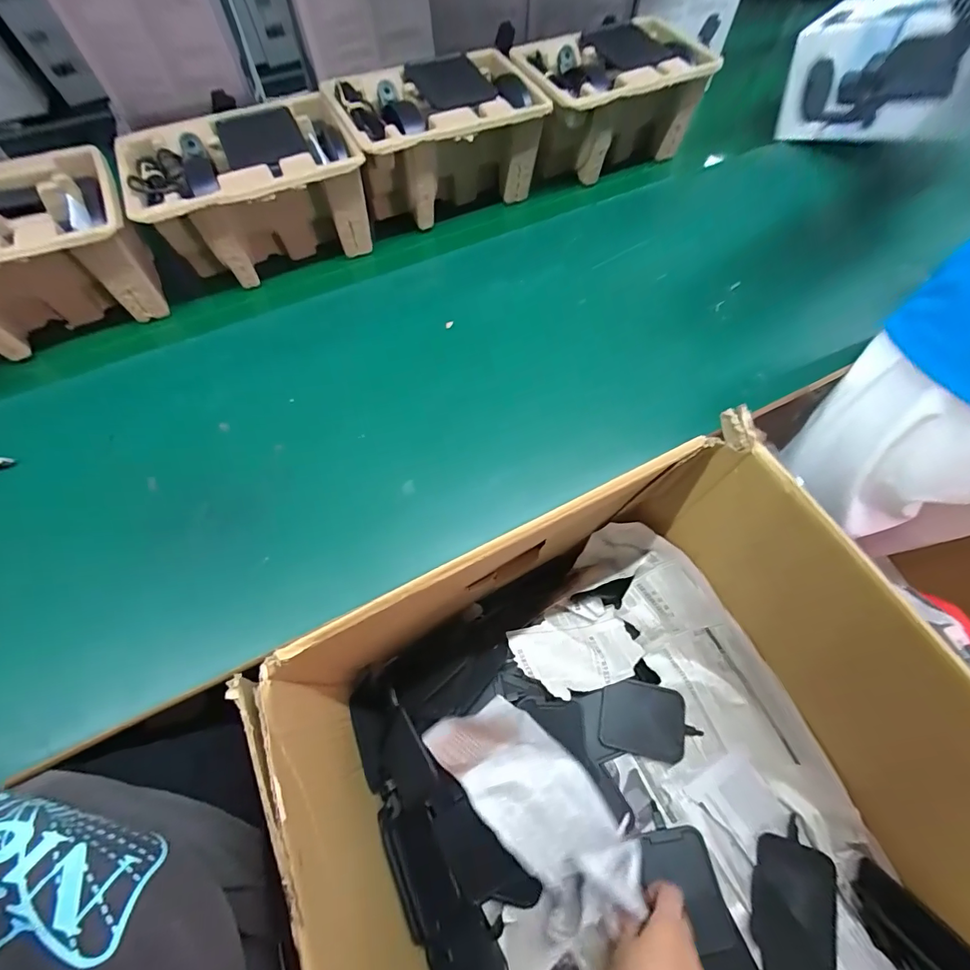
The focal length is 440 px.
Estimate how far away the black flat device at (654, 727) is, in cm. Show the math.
Opposite edges: (602, 707), (698, 733)
Actual size ≈ 12.1 cm
Size in pixels = √((698 − 602)² + (733 − 707)²) = 99 px
Depth = focal length × actual size ÷ size in pixels = 440 × 12.1 ÷ 99 = 53.8 cm
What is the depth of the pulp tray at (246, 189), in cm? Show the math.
Opposite edges: (126, 215), (364, 161)
Actual size ≈ 27.2 cm
Size in pixels = √((364 − 126)² + (215 − 161)²) = 244 px
Depth = focal length × actual size ÷ size in pixels = 440 × 27.2 ÷ 244 = 49.0 cm
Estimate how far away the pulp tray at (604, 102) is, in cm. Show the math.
Opposite edges: (550, 101), (723, 60)
Actual size ≈ 23.1 cm
Size in pixels = √((723 − 550)² + (101 − 60)²) = 178 px
Depth = focal length × actual size ÷ size in pixels = 440 × 23.1 ÷ 178 = 57.1 cm
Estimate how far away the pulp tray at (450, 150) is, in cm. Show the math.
Opposite edges: (365, 163), (552, 105)
Actual size ≈ 23.6 cm
Size in pixels = √((552 − 365)² + (163 − 105)²) = 196 px
Depth = focal length × actual size ÷ size in pixels = 440 × 23.6 ÷ 196 = 53.0 cm
